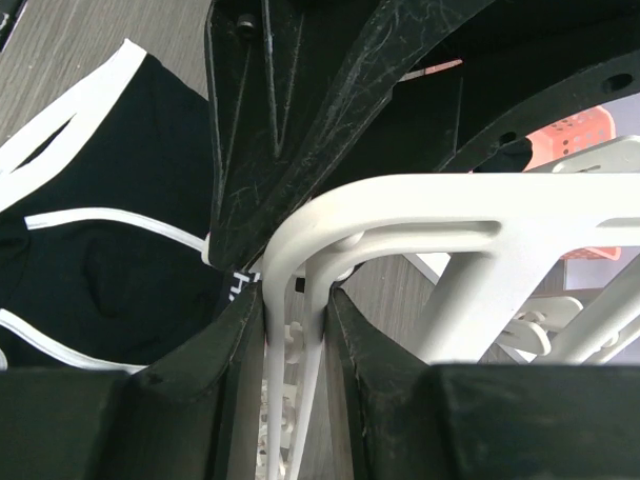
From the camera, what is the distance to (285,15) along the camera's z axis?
123mm

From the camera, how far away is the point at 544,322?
0.193 meters

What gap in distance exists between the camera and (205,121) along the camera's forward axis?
15.21 inches

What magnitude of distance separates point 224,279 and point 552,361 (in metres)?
0.253

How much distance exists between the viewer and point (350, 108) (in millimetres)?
110

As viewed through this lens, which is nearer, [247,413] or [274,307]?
[247,413]

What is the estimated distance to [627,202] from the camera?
0.111 m

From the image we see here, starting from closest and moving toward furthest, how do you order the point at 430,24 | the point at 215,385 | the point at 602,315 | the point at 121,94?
the point at 215,385, the point at 430,24, the point at 602,315, the point at 121,94

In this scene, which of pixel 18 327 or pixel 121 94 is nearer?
pixel 18 327

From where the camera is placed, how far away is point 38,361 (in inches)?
11.46

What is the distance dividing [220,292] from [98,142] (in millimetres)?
148

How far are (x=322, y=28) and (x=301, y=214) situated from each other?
5.2 cm

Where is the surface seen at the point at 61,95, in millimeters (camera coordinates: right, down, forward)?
(-193, -108, 330)

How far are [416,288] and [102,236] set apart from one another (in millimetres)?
321

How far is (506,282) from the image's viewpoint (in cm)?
12.7

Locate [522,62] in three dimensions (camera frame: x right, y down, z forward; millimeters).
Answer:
(58, -51, 133)

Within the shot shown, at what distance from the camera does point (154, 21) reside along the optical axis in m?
0.379

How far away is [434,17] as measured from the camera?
100 mm

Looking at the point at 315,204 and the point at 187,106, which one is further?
the point at 187,106

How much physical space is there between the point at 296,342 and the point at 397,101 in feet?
0.286

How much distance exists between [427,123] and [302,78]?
4.6 centimetres

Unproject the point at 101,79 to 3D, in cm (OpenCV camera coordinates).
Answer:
(-16.7, -12.3, 34.1)

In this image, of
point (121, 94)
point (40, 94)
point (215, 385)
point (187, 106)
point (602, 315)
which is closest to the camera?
point (215, 385)
